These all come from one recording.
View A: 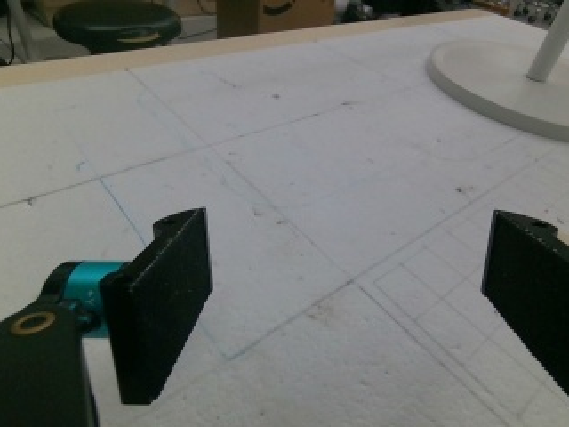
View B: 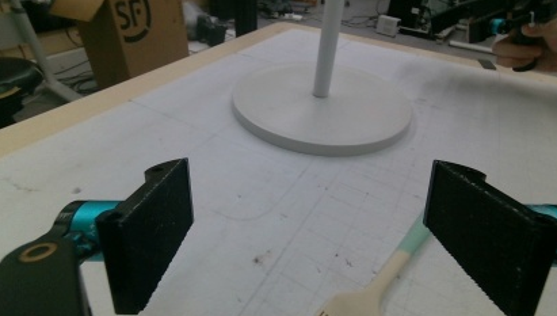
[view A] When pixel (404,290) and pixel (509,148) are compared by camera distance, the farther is pixel (509,148).
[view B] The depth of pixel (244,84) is 36 cm.
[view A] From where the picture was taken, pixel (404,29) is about 48 cm away.
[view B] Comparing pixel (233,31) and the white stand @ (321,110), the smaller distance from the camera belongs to the white stand @ (321,110).
